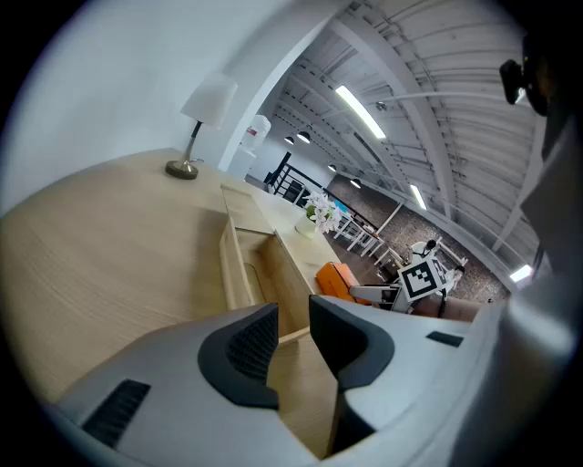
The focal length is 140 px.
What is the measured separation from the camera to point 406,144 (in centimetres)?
212.0

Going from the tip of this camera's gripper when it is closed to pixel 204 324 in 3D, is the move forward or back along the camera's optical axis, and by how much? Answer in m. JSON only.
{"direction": "back", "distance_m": 0.052}

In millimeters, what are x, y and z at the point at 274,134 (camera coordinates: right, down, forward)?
(-705, -3790, 4673)

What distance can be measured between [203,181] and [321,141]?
17.812 feet

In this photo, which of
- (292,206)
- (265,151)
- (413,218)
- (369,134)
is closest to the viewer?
(292,206)

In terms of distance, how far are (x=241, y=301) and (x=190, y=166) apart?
1.845 ft

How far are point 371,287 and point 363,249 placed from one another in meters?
4.44

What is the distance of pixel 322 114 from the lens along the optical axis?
3359mm

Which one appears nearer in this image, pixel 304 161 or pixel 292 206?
pixel 292 206

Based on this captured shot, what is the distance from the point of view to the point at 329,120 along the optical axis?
341.2 cm

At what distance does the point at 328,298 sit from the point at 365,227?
12.986ft

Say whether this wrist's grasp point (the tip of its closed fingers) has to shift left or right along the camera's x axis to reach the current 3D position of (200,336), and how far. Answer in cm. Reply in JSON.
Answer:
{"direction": "left", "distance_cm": 5.1}

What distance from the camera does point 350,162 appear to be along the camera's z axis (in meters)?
4.79

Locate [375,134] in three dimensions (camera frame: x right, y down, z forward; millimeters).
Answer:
(1441, -1690, 1874)

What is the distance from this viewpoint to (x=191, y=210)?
1.047ft

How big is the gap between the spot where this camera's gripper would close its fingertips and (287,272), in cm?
15.8

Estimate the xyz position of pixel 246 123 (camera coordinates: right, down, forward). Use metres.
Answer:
(-0.433, -1.011, 1.052)

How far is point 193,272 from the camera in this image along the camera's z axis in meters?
0.20

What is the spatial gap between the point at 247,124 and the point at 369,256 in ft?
15.65

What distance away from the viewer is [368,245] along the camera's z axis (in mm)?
3940

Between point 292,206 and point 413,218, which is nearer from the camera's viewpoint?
point 292,206

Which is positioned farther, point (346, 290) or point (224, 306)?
point (346, 290)

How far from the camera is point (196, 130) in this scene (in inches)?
14.17

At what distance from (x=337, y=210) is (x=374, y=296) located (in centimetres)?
40.9

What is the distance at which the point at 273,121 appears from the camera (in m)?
4.51

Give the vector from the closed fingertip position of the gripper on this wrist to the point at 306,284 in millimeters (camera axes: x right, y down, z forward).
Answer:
(16, 37, 118)

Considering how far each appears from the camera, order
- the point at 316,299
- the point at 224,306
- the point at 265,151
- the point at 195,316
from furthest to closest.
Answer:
the point at 265,151, the point at 224,306, the point at 195,316, the point at 316,299
